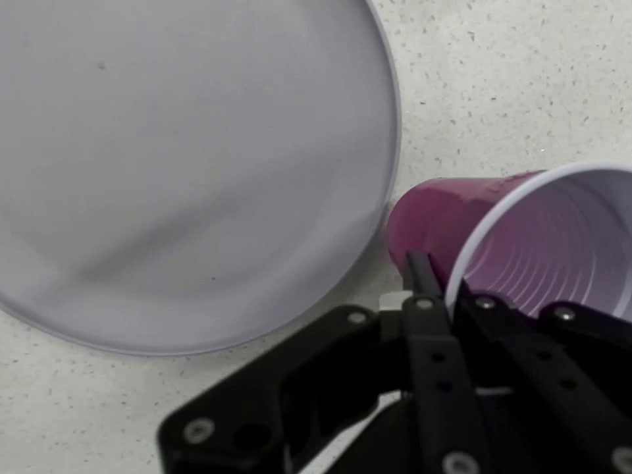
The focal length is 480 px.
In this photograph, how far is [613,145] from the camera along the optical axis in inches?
11.61

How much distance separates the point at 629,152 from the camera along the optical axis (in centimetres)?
29.7

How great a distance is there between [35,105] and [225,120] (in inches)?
3.73

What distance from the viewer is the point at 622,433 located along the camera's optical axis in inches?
2.90

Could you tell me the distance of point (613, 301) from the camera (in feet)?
0.549

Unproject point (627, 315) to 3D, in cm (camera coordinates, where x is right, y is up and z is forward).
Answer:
(10.9, -2.7, 16.3)

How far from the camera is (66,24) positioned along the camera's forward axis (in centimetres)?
24.6

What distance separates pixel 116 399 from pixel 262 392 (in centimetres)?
25.9

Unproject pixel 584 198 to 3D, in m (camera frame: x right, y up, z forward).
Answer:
(0.095, 0.014, 0.167)

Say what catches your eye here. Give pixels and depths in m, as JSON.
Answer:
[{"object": "grey plate", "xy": [178, 131], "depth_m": 0.267}, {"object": "magenta cup", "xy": [428, 214], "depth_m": 0.189}]

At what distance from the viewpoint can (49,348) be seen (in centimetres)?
30.0

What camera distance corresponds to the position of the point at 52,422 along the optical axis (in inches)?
12.47

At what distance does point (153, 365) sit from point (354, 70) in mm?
218

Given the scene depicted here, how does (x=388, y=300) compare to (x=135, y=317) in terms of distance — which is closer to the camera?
(x=388, y=300)

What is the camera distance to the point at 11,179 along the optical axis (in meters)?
0.264

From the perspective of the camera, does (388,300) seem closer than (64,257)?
Yes

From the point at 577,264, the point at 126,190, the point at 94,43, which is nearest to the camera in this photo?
the point at 577,264

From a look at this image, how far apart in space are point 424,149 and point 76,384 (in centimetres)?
26.0
